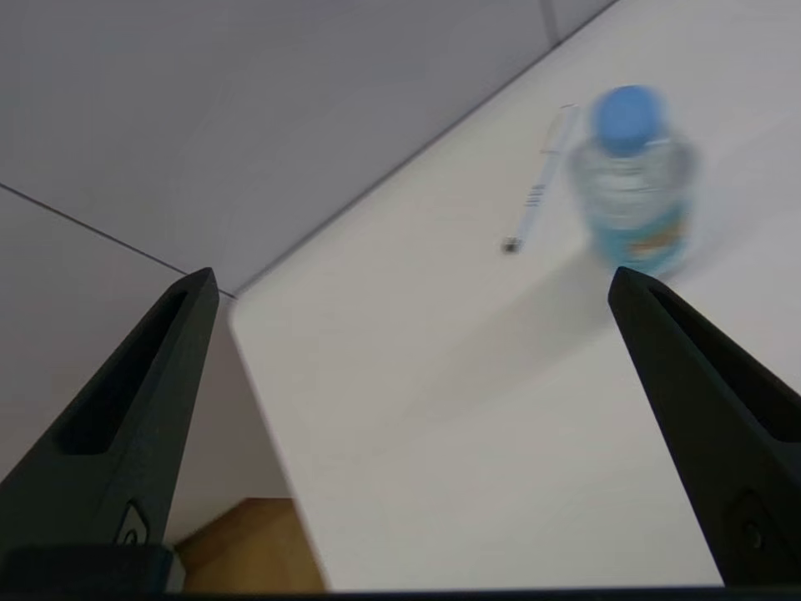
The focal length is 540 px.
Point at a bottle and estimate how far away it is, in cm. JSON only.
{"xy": [633, 165], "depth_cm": 27.2}
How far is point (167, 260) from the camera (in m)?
0.489
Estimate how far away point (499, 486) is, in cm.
39.8
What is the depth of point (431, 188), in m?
0.511
